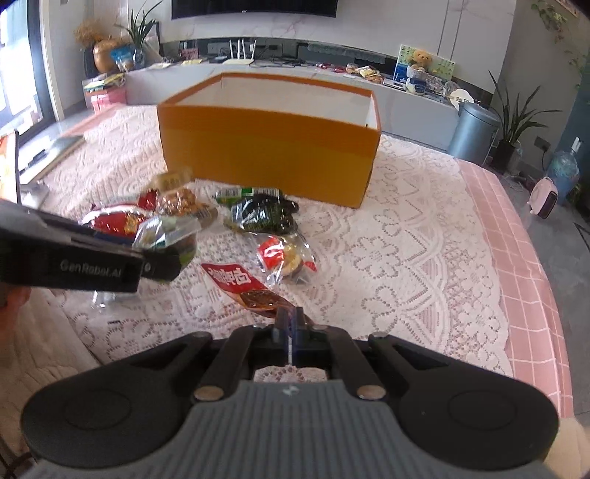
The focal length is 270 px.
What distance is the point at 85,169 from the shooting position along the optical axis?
0.400 m

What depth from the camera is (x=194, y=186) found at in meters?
0.368

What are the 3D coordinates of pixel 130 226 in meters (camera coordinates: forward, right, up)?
(0.280, -0.186, 0.025)

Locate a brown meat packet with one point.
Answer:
(254, 294)

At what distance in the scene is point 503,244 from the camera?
1.152 ft

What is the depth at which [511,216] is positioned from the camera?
41.1 cm

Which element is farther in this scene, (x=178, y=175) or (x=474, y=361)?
(x=178, y=175)

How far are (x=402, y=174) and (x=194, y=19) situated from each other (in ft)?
6.762

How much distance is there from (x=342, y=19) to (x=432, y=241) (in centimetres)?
172.7

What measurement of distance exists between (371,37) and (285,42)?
1.913 feet

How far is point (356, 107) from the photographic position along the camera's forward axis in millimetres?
436

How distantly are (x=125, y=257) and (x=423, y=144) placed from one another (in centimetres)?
180.5

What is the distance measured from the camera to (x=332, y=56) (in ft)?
5.060

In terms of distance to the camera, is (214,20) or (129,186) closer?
(129,186)

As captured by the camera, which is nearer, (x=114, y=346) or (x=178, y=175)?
(x=114, y=346)

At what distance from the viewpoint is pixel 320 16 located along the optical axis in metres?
1.300

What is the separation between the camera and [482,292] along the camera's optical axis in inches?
11.20

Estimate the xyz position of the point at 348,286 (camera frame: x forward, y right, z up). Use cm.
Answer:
(27.9, 5.7, -3.9)
